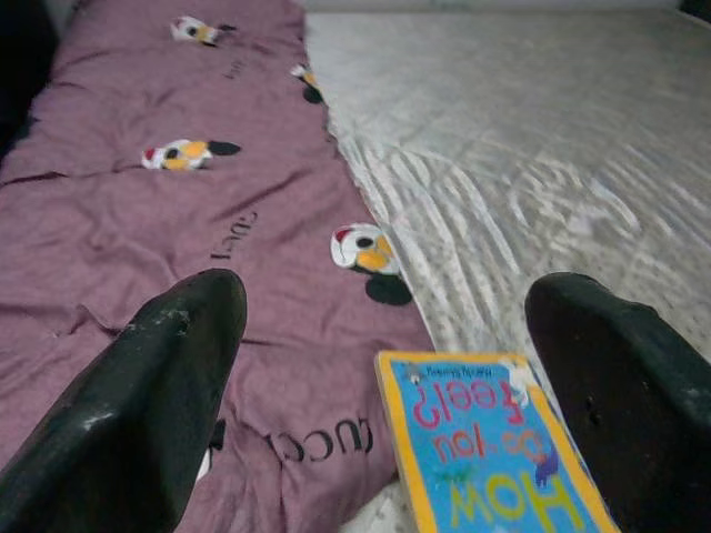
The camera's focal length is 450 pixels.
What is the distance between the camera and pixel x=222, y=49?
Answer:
roughly 91.8 centimetres
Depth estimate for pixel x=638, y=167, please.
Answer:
roughly 73.4 centimetres
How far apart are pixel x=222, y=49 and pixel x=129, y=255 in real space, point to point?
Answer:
roughly 61.0 centimetres
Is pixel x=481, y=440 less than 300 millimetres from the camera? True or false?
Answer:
false
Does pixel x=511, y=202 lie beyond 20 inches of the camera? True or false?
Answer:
true
